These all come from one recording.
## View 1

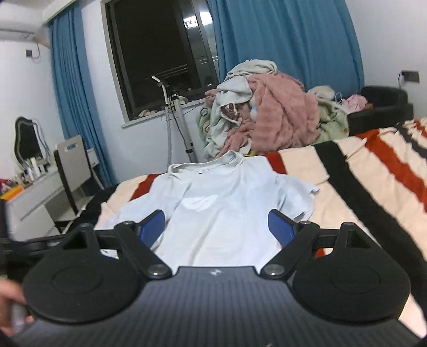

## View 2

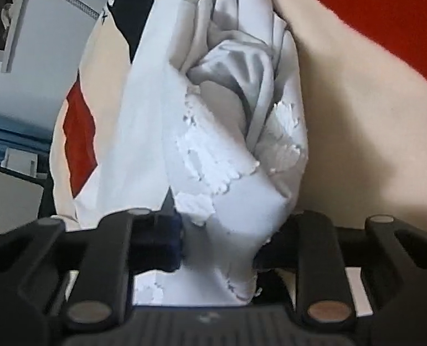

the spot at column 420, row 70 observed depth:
13.7 cm
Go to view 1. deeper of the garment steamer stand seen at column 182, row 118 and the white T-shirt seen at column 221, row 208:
the garment steamer stand
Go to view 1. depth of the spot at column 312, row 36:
135.1 cm
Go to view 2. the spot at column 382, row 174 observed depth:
14.7 cm
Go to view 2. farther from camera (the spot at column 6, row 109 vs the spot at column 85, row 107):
the spot at column 6, row 109
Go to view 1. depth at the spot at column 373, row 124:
93.6 cm
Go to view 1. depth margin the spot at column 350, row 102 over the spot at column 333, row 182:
76.3 cm
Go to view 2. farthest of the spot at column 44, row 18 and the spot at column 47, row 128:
the spot at column 47, row 128
